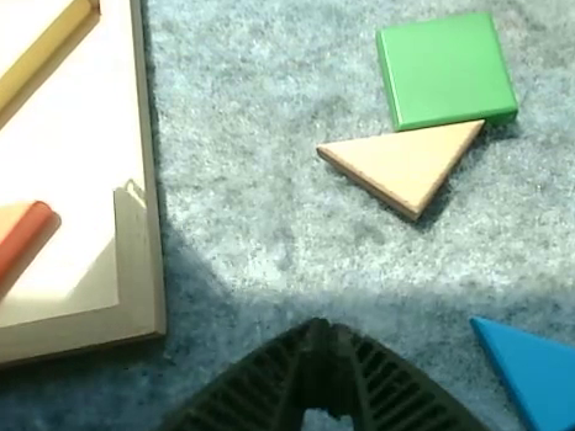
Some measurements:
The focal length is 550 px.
Wider than 1.7 centimetres? I mean the green square.
a. No b. Yes
Answer: b
Quick one: depth of the tan triangle at pixel <401, 168>?
a. 15.4 centimetres b. 26.0 centimetres
Answer: a
What depth would a depth sensor at the camera report for the blue triangle at pixel <563, 384>?
a. 8.3 centimetres b. 13.8 centimetres
Answer: b
